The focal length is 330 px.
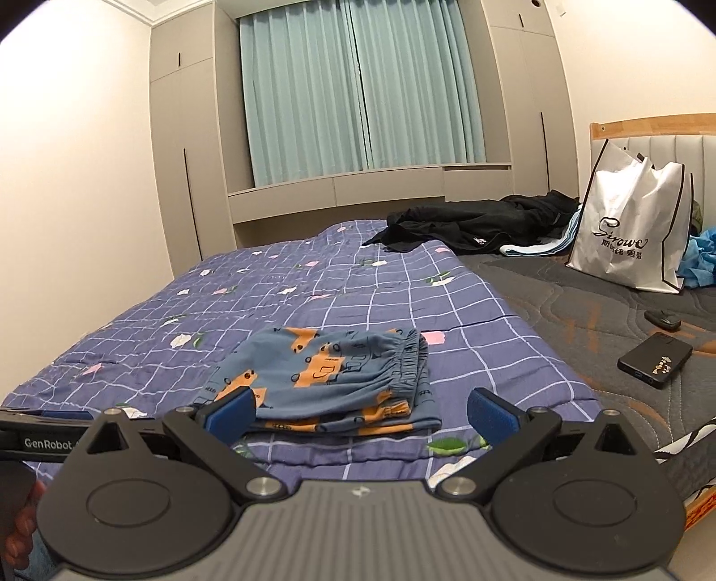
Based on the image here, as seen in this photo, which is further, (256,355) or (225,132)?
(225,132)

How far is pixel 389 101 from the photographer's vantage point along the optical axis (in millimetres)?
2096

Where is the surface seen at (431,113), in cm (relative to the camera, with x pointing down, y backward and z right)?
(-146.6, -211.9, 51.8)

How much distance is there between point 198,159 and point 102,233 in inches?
32.12

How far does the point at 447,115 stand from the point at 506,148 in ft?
1.860

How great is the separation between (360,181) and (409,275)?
139.3 centimetres

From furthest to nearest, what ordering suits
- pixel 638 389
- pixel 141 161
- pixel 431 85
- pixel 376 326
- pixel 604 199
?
pixel 431 85 → pixel 141 161 → pixel 604 199 → pixel 376 326 → pixel 638 389

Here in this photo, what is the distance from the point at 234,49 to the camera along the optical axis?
1.858 m

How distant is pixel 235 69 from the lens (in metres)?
1.923

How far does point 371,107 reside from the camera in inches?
83.54

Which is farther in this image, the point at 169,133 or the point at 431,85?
the point at 431,85

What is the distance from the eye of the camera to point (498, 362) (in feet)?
1.087

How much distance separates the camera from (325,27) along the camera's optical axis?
6.150 feet

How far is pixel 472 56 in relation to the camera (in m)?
1.902

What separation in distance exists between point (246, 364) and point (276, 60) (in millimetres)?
2648

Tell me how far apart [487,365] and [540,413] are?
0.856ft

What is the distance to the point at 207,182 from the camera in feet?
6.200

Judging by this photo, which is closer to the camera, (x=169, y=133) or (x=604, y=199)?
(x=604, y=199)

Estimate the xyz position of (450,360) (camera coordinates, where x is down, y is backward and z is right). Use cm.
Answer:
(5.6, -35.8, 9.9)

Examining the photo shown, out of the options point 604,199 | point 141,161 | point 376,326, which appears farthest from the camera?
point 141,161

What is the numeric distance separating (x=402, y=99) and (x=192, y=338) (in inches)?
91.01

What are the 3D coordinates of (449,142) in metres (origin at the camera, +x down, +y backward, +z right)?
(-1.255, -2.196, 0.651)

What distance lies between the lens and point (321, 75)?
2031 mm
